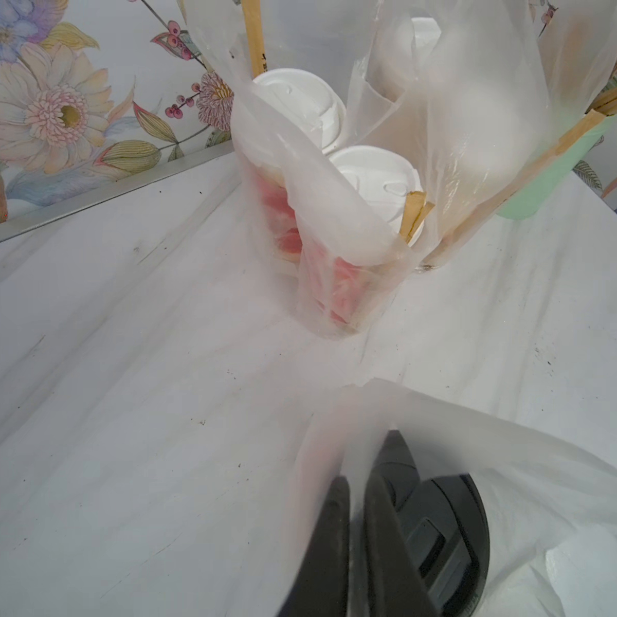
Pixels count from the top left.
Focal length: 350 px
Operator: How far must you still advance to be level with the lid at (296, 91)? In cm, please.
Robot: About 23.5 centimeters
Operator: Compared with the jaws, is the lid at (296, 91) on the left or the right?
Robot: Left
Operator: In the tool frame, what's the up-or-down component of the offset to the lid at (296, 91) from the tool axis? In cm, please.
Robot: 10.2 centimeters up
